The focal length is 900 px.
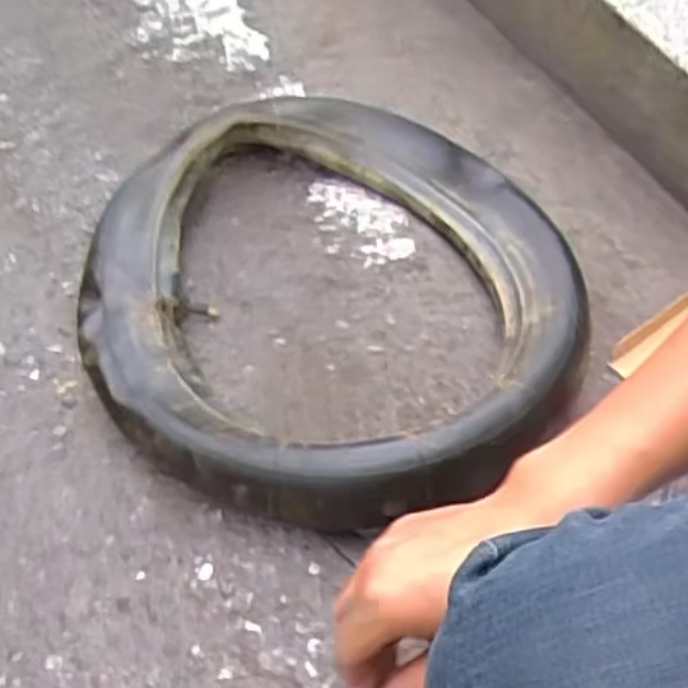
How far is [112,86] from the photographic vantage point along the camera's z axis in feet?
3.153

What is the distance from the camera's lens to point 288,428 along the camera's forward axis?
729mm

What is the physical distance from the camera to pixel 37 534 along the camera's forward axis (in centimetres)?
65.4

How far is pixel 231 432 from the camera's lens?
64.5 cm

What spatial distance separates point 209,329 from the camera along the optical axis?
30.20 inches

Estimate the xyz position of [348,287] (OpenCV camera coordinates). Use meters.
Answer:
(0.004, -0.048, 0.794)

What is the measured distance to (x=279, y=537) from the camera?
2.158 ft

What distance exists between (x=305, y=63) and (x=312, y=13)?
73mm

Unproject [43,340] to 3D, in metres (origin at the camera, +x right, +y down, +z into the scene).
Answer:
(-0.249, -0.002, 0.763)

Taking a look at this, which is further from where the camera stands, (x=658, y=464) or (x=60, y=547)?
(x=60, y=547)

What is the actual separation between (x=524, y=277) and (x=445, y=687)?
0.525 metres

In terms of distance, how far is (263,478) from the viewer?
61.1 centimetres

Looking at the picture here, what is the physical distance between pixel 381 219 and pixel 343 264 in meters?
0.061

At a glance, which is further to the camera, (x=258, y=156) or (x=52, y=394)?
(x=258, y=156)

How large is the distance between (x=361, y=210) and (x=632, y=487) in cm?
48.6

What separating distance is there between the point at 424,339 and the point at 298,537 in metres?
0.206

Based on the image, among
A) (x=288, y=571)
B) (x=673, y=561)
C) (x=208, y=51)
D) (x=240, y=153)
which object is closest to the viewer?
(x=673, y=561)

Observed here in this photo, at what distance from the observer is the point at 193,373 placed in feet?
2.313

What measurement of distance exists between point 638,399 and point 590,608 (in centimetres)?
18.7

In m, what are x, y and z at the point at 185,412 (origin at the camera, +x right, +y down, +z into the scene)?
(-0.115, 0.050, 0.660)

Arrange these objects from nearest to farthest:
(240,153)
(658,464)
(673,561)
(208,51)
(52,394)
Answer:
1. (673,561)
2. (658,464)
3. (52,394)
4. (240,153)
5. (208,51)

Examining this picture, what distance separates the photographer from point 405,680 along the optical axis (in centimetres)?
43.8
